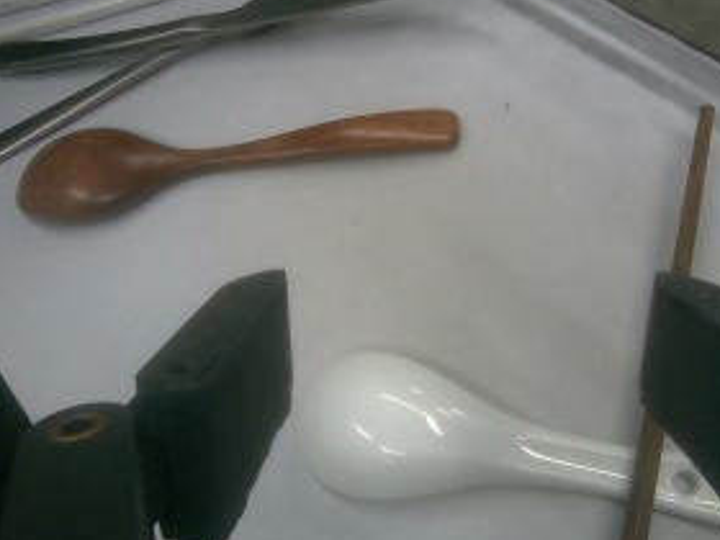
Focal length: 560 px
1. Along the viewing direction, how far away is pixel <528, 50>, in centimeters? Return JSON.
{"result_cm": 21.2}
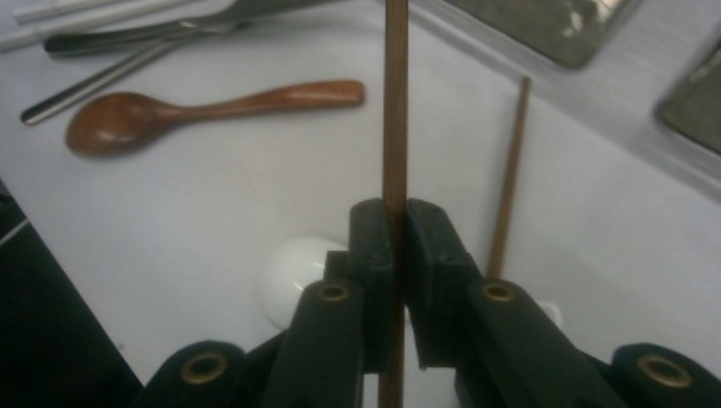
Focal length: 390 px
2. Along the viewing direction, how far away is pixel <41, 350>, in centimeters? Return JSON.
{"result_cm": 20.7}
